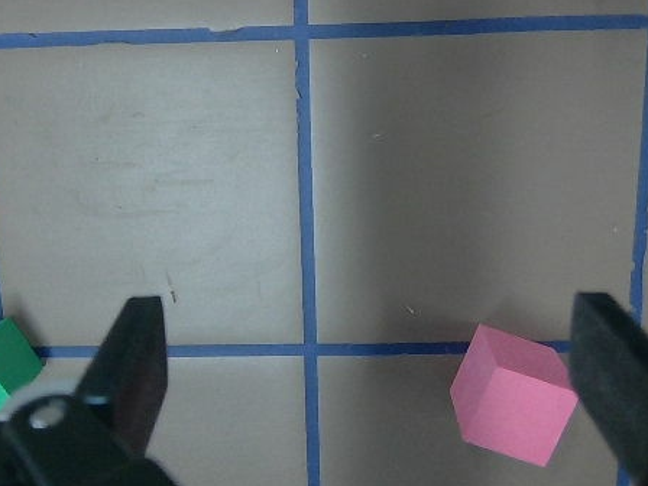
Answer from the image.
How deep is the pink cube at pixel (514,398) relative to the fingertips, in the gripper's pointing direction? About 25.5 centimeters.
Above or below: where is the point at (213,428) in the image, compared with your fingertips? Below.
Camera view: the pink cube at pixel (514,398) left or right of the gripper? Right.
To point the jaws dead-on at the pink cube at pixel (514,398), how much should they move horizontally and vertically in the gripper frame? Right: 11.2 centimeters and down: 18.5 centimeters.
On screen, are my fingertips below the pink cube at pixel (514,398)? No.
